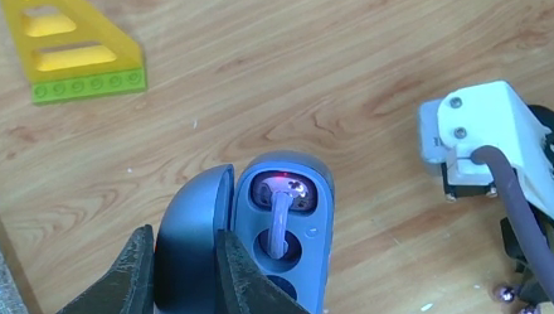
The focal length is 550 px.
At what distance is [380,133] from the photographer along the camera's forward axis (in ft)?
1.43

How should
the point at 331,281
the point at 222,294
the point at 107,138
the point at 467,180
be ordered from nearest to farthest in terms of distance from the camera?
the point at 222,294 → the point at 467,180 → the point at 331,281 → the point at 107,138

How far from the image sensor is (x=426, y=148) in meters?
0.29

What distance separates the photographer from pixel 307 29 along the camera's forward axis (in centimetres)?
46.0

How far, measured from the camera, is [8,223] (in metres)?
0.41

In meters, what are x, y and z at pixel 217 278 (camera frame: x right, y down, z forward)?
(-0.013, 0.027, 0.120)

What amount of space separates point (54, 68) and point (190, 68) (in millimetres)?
110

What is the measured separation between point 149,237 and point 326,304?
11.50 inches

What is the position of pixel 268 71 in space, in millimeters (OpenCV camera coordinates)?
(-8, -69, 449)

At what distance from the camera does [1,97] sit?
0.44 metres

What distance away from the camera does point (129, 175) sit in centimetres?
42.3

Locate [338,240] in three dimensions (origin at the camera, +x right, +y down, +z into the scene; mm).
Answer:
(44, 62, 414)

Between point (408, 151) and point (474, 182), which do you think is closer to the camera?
point (474, 182)

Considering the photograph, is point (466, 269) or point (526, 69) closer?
point (466, 269)

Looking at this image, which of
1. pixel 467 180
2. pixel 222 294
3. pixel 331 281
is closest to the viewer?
pixel 222 294

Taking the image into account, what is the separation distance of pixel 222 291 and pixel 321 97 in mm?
353

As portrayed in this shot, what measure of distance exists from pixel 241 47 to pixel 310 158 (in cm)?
31.7

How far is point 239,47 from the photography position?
0.45 metres

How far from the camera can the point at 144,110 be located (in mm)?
438

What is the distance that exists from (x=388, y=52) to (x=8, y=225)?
1.098 feet

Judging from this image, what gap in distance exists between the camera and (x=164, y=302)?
13.9 centimetres

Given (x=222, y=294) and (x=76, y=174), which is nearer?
(x=222, y=294)

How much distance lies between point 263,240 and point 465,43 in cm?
36.2
